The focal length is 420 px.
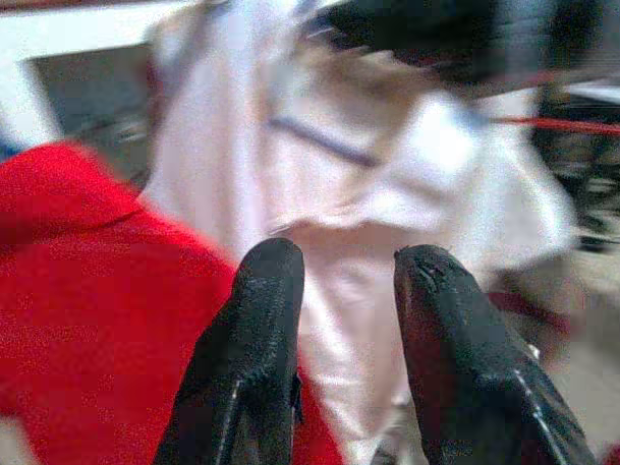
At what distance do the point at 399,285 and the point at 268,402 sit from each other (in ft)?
0.132

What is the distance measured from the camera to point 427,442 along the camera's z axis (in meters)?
0.075

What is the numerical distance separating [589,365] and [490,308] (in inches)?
41.85

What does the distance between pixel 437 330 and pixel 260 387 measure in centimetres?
3.1

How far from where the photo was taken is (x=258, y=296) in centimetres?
7.3

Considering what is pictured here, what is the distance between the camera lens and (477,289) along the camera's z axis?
0.246ft

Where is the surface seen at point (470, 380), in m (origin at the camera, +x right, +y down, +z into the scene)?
(0.023, 0.021, 0.060)

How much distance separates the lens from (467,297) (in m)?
0.072

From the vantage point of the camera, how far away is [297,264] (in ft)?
0.305

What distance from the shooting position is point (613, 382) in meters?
0.881

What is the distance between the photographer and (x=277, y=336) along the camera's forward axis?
66mm

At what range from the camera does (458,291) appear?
73mm

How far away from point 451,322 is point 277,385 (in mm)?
30

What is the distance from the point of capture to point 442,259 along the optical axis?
83 millimetres

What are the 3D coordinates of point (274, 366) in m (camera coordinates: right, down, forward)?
(-0.005, 0.020, 0.062)

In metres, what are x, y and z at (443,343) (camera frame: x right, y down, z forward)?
(0.022, 0.018, 0.067)
